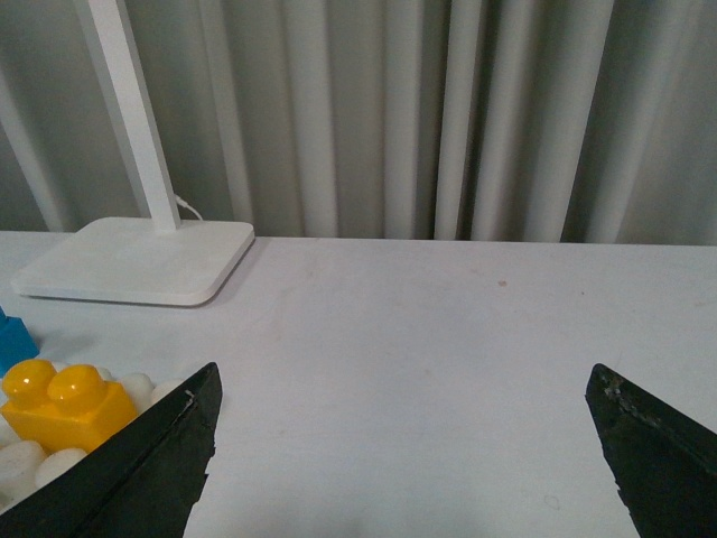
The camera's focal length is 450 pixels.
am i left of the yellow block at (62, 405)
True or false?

False.

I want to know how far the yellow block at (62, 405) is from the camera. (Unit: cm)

Roughly 23.6 centimeters.

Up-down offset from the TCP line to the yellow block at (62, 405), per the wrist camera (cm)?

10.9 centimeters down.

